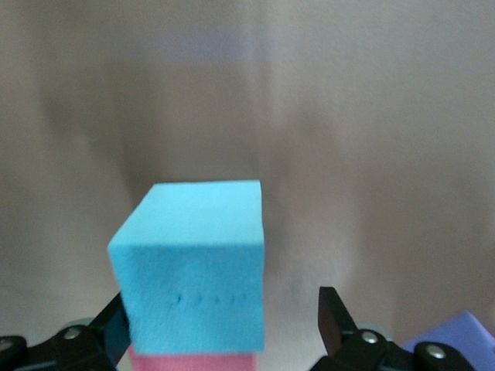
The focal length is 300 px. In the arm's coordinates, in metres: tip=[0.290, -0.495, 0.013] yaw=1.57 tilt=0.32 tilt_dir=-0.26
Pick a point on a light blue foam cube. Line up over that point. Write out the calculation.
Light blue foam cube: pixel (194, 262)
Going straight down, the gripper lands at: (231, 302)
Error right in the image ≈ -0.006 m
Error up in the image ≈ 0.055 m
Image right, in the arm's axes = (cos(yaw), sin(yaw)) = (cos(1.57), sin(1.57)) = (0.001, 1.000)
Image up, in the arm's axes = (-sin(yaw), cos(yaw)) = (-1.000, 0.001)
Move = error right × image right + error up × image up = -0.006 × (0.001, 1.000) + 0.055 × (-1.000, 0.001) = (-0.055, -0.006) m
New position = tip + move = (0.290, -0.495) + (-0.055, -0.006) = (0.235, -0.501) m
Distance to move = √((-0.055)² + (-0.006)²) = 0.055 m
Lined up to begin with (within 0.02 m)? 0.055 ≥ 0.02, so no
